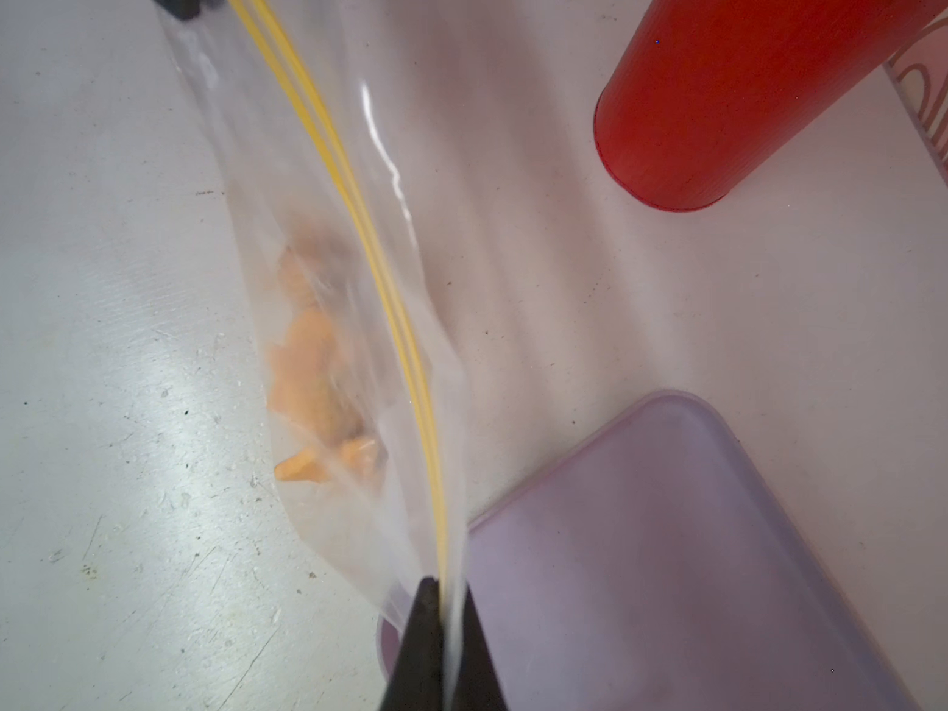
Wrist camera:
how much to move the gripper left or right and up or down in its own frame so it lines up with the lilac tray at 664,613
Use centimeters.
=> 11.9 cm right, then 13.2 cm down
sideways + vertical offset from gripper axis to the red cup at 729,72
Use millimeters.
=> 128 mm right, then 117 mm up
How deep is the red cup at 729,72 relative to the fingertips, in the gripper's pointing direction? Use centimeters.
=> 16.5 cm
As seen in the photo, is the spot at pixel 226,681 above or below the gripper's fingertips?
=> below
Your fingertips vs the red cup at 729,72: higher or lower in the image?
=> lower
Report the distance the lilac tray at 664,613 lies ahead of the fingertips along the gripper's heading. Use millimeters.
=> 87 mm
